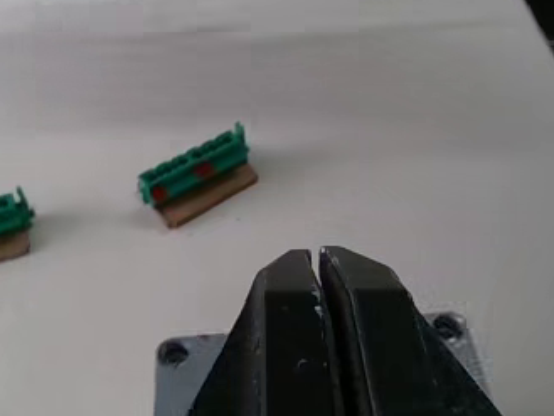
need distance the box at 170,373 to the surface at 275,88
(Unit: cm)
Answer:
18.4 cm
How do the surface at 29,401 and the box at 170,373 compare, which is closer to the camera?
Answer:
the box at 170,373
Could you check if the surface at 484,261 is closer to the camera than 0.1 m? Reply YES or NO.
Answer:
NO
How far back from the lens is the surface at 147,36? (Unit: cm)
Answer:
34.1 cm
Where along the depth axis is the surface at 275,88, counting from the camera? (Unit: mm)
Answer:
312 mm
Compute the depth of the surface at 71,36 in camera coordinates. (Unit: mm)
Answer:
345 mm
